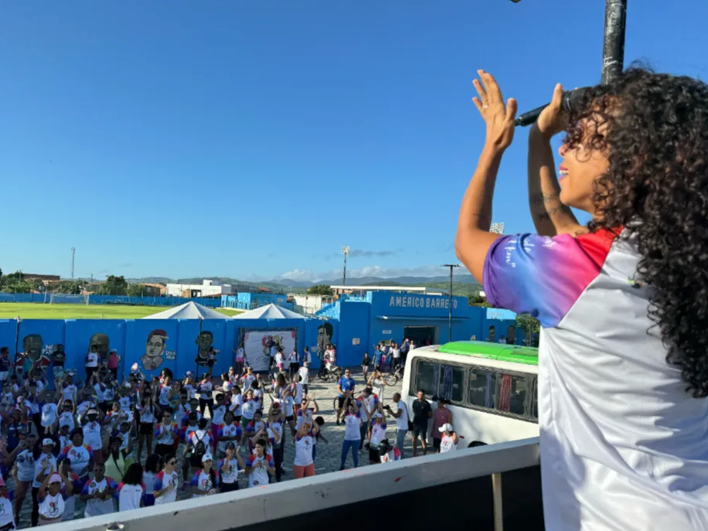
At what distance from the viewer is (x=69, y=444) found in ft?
29.5

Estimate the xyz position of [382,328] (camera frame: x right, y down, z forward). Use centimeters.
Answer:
(148, 320, 2767)

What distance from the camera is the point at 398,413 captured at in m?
11.7

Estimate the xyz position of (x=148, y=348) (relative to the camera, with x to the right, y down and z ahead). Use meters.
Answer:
(-7.72, 3.13, 20.33)

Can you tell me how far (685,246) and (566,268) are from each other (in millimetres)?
202

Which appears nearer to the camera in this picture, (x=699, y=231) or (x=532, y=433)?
(x=699, y=231)

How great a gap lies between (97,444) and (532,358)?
8.41m

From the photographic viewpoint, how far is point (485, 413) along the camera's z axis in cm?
1118

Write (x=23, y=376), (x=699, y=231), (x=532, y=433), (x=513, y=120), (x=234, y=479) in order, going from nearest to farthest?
(x=699, y=231), (x=513, y=120), (x=234, y=479), (x=532, y=433), (x=23, y=376)

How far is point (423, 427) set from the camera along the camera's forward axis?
12051mm

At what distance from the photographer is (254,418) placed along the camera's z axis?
37.6 feet

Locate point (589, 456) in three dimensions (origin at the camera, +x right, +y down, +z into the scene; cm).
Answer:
(46, 37, 106)

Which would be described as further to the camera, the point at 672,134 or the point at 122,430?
the point at 122,430

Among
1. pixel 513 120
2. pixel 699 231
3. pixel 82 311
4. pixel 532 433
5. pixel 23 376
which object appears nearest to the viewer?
pixel 699 231

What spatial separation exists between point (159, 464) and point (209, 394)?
640 centimetres

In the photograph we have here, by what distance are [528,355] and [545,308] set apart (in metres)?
10.8

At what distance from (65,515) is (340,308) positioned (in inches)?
746

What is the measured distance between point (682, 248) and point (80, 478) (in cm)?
937

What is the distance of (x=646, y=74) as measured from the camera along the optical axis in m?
1.15

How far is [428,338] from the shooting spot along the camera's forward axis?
29.7m

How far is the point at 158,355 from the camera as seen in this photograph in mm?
20625

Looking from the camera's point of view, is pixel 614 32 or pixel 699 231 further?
pixel 614 32

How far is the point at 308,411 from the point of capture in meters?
10.3
